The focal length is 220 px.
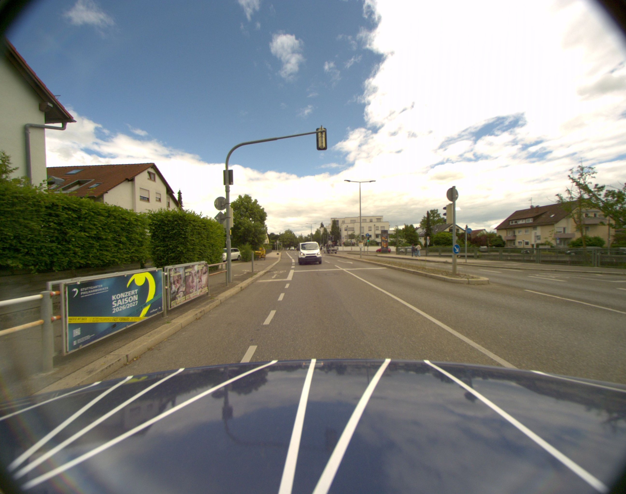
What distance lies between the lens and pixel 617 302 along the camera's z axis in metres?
5.96

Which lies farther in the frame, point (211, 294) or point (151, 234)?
point (151, 234)

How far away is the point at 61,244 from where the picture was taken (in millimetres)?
4751

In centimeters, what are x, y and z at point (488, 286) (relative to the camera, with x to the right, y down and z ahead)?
(633, 134, 797)

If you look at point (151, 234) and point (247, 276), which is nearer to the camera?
point (151, 234)

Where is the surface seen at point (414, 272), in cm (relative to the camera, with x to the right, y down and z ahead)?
(533, 121, 1171)

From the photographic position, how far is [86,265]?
5.33 meters

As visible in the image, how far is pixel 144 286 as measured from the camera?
4.16 m

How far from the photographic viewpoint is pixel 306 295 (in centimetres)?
763

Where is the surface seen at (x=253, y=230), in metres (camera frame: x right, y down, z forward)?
(-7.19, -2.20, 25.96)

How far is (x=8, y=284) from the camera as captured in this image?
4235mm

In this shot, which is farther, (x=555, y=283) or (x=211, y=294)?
(x=555, y=283)

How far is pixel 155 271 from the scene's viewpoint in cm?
938

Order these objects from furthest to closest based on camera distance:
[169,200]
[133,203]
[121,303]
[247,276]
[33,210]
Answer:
[169,200] → [133,203] → [247,276] → [33,210] → [121,303]

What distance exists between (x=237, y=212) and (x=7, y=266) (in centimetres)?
2564

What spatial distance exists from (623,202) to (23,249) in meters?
25.6

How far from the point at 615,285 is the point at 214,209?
1668 cm

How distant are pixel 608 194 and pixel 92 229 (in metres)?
25.2

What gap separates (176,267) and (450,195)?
11.9 metres

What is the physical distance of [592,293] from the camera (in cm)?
709

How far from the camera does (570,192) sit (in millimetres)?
14210

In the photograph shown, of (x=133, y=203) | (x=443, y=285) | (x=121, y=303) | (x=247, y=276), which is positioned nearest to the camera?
(x=121, y=303)

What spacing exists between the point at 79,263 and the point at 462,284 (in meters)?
11.4
